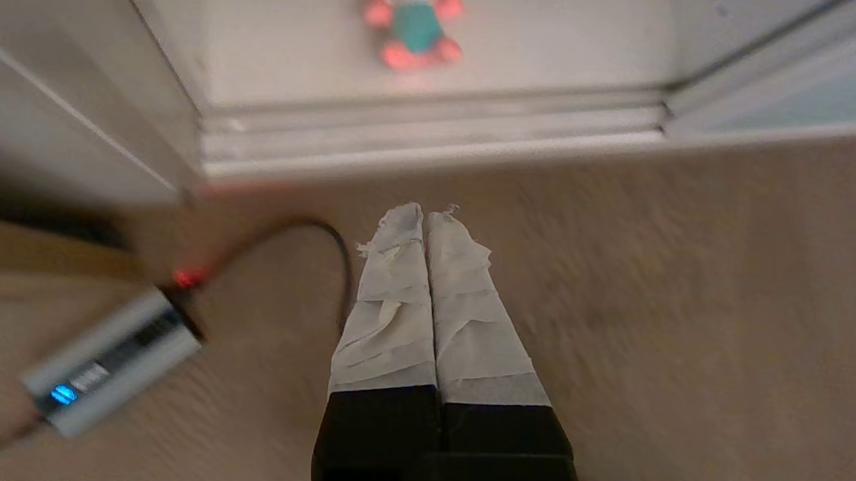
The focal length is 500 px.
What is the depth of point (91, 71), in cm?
37.3
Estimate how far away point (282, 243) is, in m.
0.797
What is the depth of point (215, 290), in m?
0.774
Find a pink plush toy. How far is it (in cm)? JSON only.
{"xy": [413, 0], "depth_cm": 74.0}
